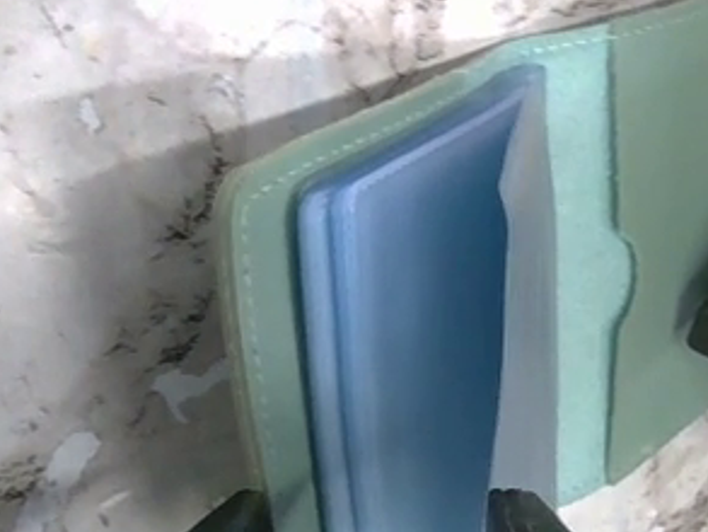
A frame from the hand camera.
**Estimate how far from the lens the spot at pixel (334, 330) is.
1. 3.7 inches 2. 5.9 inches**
2

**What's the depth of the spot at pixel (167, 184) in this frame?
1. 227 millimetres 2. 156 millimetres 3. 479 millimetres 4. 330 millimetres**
2

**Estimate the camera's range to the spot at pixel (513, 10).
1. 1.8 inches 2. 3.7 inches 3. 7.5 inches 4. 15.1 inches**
3

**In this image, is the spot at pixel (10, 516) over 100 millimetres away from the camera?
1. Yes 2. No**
1

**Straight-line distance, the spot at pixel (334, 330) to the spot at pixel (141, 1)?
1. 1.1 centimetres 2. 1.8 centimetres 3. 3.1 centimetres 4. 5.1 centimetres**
4

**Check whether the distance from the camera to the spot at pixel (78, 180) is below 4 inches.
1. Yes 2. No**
2

